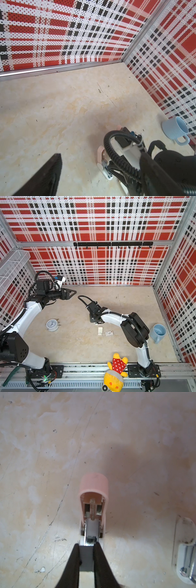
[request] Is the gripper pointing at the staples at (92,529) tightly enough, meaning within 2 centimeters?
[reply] yes
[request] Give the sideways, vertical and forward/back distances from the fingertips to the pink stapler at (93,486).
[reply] It needs 1 centimeter right, 6 centimeters up and 0 centimeters forward.
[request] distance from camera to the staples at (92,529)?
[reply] It's about 12 centimeters away.
